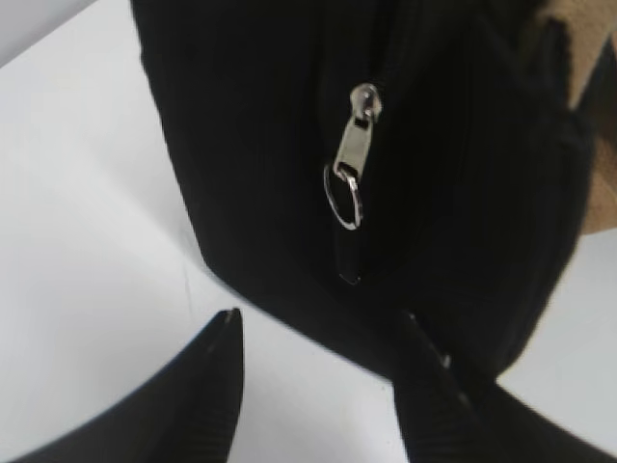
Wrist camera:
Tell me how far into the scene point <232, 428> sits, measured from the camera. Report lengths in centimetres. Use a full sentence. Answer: Relative to the camera, point <232, 428> sits at a depth of 11 centimetres.
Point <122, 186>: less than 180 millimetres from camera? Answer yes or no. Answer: No.
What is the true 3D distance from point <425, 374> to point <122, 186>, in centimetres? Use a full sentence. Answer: The direct distance between point <425, 374> and point <122, 186> works out to 22 centimetres.
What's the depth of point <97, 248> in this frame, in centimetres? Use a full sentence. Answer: Measured from the camera, point <97, 248> is 25 centimetres away.
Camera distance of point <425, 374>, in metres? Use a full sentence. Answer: The camera is separated from point <425, 374> by 0.09 metres.
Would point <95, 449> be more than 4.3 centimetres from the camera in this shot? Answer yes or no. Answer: Yes.
